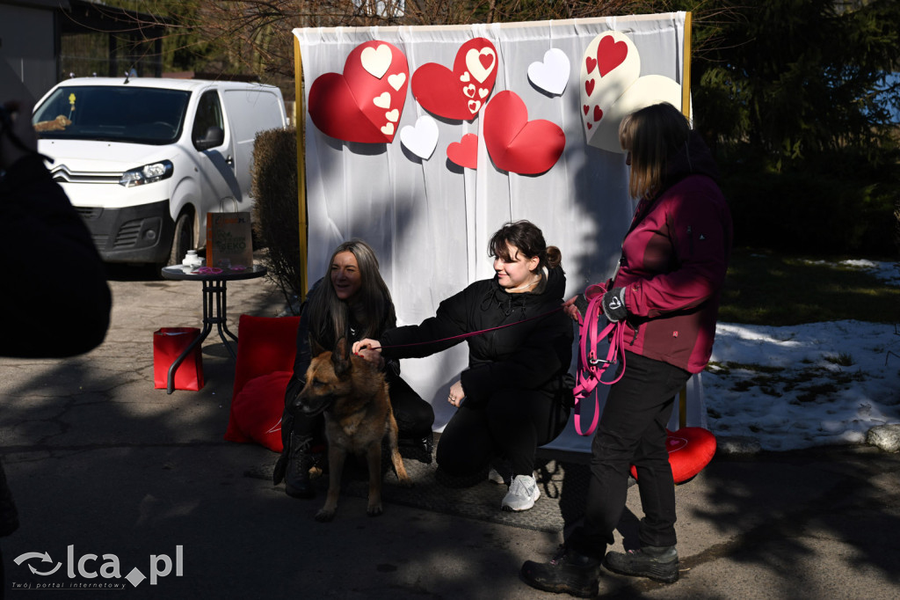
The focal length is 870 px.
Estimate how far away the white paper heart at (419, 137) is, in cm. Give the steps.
Opposite edges: (423, 115), (423, 160)
True span ≈ 27.0 cm
Apparent span = 160 - 115 = 45 px
Depth = focal length · true span / apparent span = 870 · 27.0 / 45 = 522.0 cm
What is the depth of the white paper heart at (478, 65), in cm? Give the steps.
Opposite edges: (483, 47), (483, 82)
True span ≈ 20.8 cm
Apparent span = 82 - 47 = 35 px
Depth = focal length · true span / apparent span = 870 · 20.8 / 35 = 517.0 cm
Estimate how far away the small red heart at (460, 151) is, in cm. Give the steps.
Opposite edges: (468, 133), (468, 168)
True span ≈ 21.4 cm
Apparent span = 168 - 133 = 35 px
Depth = focal length · true span / apparent span = 870 · 21.4 / 35 = 531.9 cm
